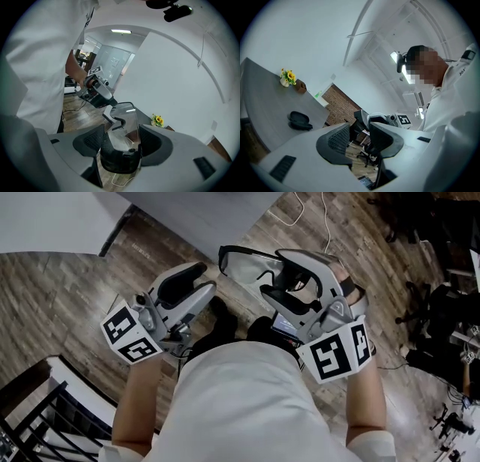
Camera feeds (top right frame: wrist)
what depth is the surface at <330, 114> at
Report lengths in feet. 6.6
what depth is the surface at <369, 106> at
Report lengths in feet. 8.1
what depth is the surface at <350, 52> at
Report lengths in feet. 4.6
